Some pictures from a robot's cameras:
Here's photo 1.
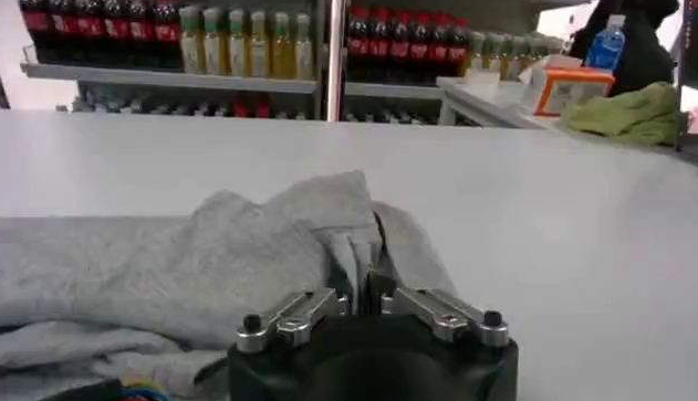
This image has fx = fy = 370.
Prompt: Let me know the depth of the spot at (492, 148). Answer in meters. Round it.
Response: 0.52

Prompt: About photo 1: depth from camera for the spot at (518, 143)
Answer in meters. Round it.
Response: 0.55

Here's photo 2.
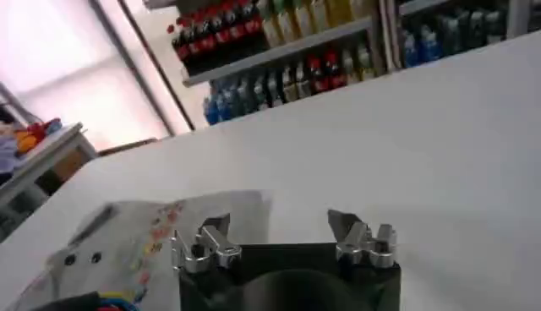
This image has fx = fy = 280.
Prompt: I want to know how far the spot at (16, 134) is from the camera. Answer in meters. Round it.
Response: 1.11

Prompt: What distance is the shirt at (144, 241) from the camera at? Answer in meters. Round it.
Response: 0.36

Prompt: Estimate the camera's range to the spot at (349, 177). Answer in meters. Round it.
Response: 0.33

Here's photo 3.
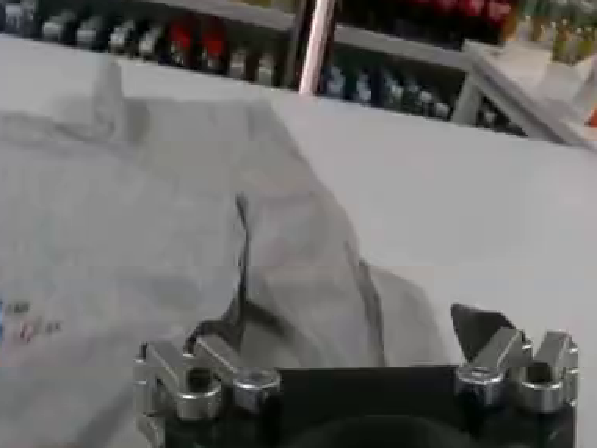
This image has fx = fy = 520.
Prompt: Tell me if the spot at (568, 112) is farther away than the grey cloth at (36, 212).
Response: Yes

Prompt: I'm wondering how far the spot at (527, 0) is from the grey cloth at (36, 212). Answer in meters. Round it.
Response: 1.31

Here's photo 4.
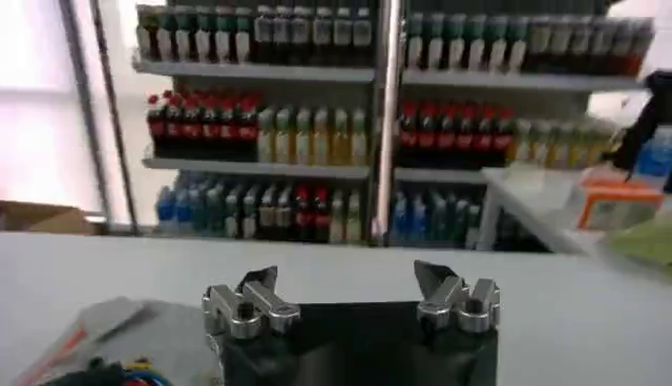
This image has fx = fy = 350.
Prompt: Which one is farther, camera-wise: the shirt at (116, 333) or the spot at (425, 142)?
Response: spot at (425, 142)

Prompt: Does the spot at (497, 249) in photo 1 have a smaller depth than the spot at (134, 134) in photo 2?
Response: Yes

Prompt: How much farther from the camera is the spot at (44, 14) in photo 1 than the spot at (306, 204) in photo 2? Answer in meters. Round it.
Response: 0.77

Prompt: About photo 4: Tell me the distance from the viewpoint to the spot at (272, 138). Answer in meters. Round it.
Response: 1.22

